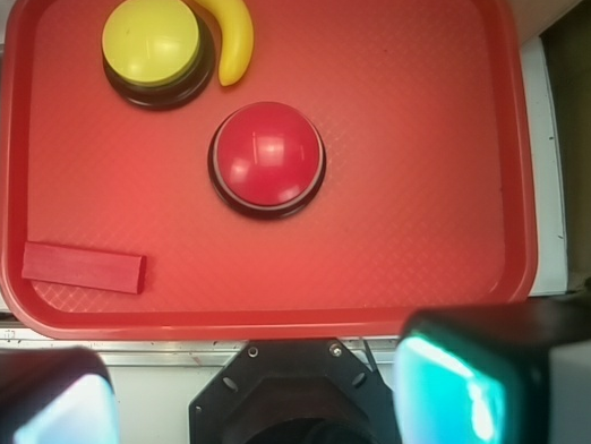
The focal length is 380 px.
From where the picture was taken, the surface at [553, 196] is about 13 inches away.
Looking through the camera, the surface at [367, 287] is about 11 inches away.
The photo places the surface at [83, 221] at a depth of 11 inches.
